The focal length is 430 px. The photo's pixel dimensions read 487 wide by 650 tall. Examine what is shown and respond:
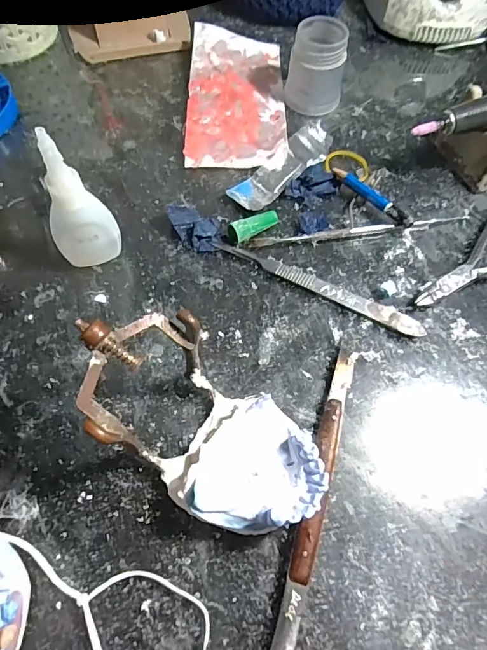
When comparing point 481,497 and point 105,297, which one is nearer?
point 481,497

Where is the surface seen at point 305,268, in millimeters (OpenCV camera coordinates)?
(39, -35, 271)

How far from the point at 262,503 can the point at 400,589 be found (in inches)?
2.89

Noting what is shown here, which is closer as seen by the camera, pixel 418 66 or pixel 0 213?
pixel 0 213

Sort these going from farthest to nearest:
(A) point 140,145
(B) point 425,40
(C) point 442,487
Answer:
(B) point 425,40 → (A) point 140,145 → (C) point 442,487

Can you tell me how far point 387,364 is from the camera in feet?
0.79

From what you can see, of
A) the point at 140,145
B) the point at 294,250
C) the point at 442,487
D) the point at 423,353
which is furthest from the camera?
the point at 140,145

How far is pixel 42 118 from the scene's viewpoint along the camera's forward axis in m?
0.32

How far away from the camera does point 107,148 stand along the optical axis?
0.31m

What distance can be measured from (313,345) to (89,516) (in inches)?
5.72

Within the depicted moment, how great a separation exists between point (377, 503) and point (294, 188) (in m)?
0.20

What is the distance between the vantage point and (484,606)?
19.1 cm

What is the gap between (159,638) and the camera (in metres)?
0.18

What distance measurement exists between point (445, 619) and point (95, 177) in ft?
1.05

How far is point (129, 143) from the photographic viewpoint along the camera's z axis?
317 millimetres

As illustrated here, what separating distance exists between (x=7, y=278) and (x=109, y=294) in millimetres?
63

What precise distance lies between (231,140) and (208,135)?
0.02 meters

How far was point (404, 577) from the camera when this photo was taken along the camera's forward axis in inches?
7.68

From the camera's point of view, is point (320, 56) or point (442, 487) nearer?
point (442, 487)

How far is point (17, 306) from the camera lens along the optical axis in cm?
25.1

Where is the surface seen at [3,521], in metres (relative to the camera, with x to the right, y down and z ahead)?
(-0.111, 0.091, 0.199)

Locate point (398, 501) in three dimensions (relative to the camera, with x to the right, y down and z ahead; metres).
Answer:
(0.076, 0.086, 0.211)

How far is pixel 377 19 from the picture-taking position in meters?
0.38
